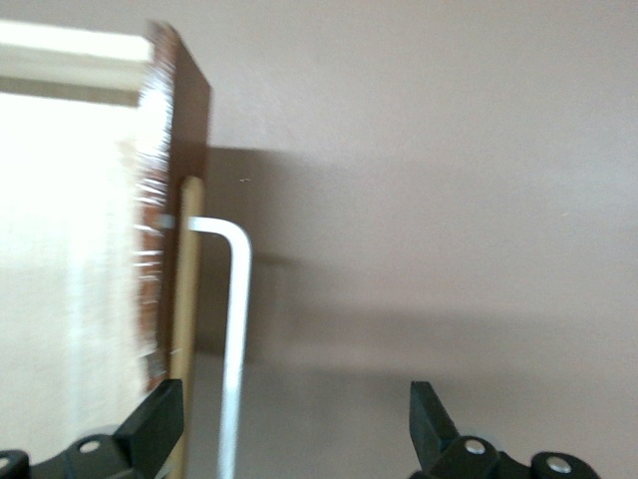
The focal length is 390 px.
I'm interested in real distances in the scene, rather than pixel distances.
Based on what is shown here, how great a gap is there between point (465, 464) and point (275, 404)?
27.8cm

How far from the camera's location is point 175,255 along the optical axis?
195mm

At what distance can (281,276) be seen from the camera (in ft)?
1.11

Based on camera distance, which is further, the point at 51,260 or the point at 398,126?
the point at 398,126

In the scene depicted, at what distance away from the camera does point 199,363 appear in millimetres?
347

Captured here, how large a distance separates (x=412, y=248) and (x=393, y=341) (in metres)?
0.08

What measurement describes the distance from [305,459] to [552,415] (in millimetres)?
224

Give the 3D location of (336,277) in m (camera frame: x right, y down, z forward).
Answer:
(0.012, 0.030, 0.338)

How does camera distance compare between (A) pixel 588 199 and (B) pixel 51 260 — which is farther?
(A) pixel 588 199

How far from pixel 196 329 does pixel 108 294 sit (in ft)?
0.39

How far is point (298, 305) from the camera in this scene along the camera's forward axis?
13.41 inches

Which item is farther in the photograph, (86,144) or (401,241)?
(401,241)

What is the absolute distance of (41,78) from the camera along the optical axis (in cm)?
21.1

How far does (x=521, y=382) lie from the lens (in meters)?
0.34

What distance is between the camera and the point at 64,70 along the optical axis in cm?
19.5

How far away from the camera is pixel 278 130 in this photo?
332 mm

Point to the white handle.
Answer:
[234,329]

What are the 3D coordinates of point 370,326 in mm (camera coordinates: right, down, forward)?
(42, 73, 339)
